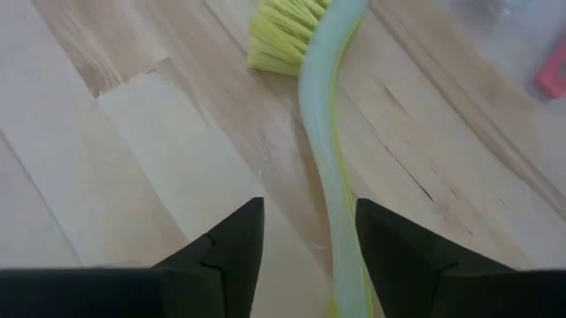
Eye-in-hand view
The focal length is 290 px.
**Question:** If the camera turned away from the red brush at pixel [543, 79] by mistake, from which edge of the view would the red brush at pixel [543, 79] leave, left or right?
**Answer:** right

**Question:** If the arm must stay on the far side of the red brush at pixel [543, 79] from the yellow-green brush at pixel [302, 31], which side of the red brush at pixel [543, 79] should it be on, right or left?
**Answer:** right

